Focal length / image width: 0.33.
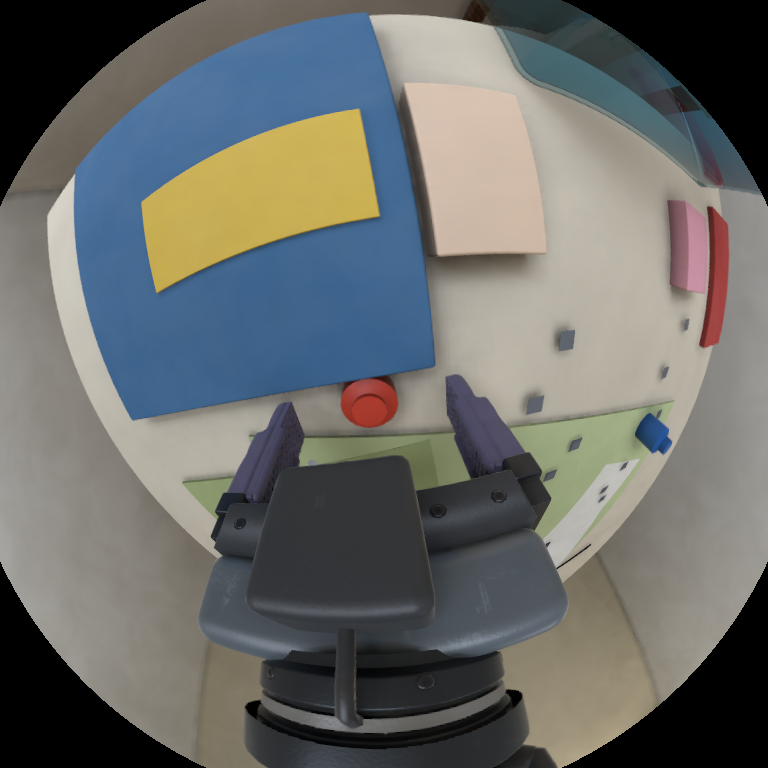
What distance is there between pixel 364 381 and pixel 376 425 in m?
0.034

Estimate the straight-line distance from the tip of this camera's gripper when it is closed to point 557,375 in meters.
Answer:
0.158

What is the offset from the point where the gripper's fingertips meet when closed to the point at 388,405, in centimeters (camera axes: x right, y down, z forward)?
(1.1, -0.1, 0.6)

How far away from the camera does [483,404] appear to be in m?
0.117

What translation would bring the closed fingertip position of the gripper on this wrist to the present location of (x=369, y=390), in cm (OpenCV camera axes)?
(-0.1, -1.1, 0.0)

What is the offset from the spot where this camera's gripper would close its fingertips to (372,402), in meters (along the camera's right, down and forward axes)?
(0.001, -0.004, -0.001)

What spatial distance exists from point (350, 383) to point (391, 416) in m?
0.036

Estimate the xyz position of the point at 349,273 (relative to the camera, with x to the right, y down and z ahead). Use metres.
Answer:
(-0.018, -0.058, 0.124)

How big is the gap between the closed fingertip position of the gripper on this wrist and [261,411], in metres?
0.090

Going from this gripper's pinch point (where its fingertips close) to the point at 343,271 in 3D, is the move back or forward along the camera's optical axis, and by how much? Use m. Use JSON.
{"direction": "back", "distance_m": 0.034}

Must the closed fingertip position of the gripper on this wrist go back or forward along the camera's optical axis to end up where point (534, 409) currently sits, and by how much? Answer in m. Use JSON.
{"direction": "forward", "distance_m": 0.029}

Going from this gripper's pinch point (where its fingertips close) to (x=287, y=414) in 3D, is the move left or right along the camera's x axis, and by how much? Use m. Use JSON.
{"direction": "left", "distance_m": 0.048}

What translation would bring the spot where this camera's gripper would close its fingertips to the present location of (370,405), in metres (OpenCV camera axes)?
(0.000, -0.002, 0.000)

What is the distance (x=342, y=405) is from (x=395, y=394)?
35 mm

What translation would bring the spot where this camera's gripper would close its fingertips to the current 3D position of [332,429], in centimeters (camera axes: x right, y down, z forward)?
(-3.1, 2.0, 3.4)

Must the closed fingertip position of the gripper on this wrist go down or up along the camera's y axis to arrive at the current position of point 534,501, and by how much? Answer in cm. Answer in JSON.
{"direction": "down", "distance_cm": 2.3}

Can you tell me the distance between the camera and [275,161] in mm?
89

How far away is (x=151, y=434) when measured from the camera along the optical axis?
18.8 cm

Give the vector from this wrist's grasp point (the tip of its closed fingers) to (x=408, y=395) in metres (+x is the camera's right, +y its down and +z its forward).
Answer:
(0.026, -0.007, 0.024)

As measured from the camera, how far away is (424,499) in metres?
0.066
